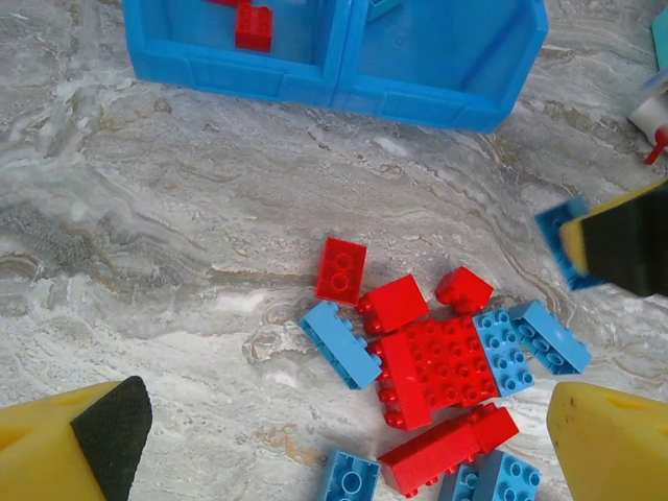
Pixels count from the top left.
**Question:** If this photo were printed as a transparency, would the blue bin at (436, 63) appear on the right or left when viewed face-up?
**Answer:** right

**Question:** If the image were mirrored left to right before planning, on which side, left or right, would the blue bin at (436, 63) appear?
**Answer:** left

